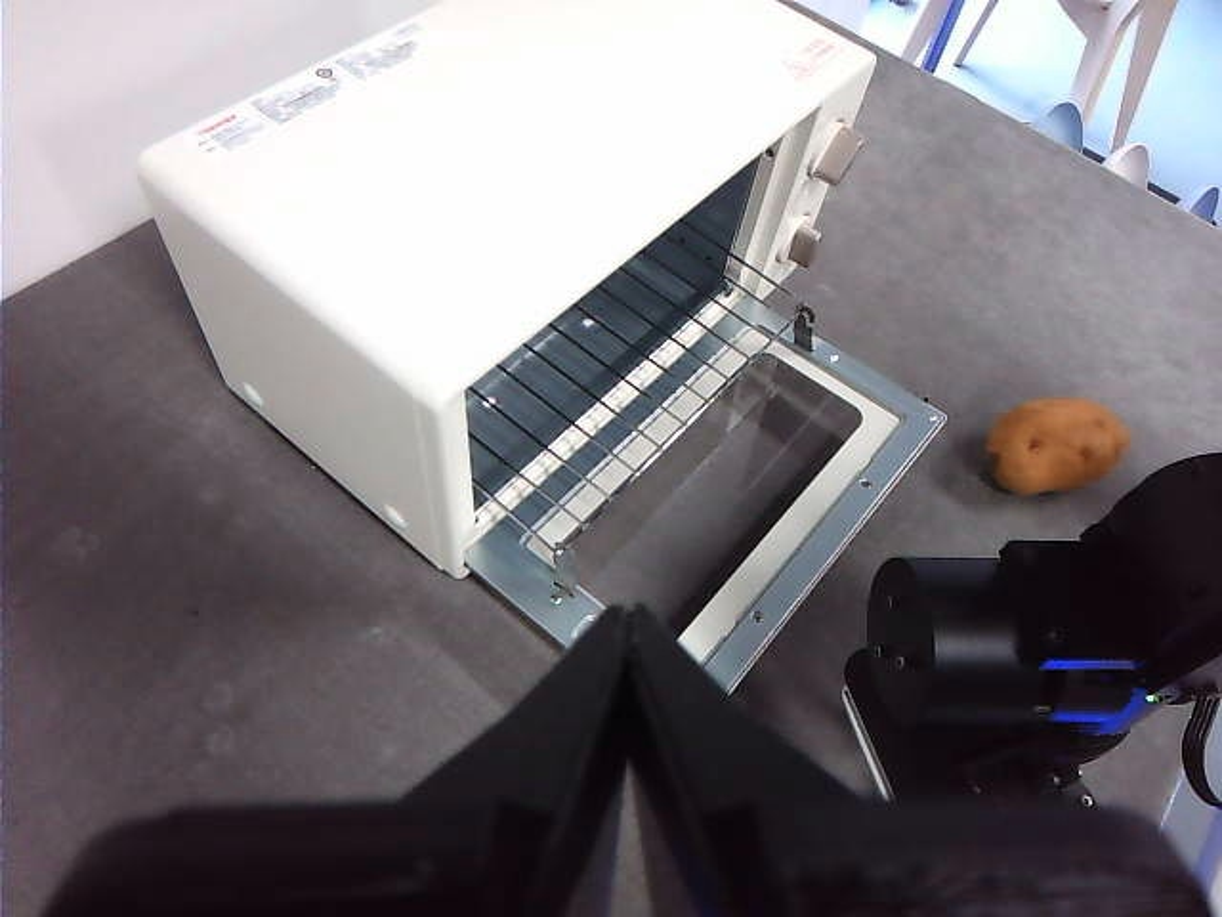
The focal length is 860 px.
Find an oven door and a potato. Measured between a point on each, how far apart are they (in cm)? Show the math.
Oven door: pixel (764, 478), depth: about 59.1 cm
Potato: pixel (1053, 442), depth: about 56.7 cm
Difference in the image plane: about 18.5 cm
Depth difference = 59.1 - 56.7 = 2.4 cm
Distance = sqrt(difference in the image plane^2 + depth difference^2) = sqrt(18.5^2 + 2.4^2) = 18.7 cm
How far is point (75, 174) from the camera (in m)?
0.591
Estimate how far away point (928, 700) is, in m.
0.324
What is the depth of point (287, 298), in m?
0.381
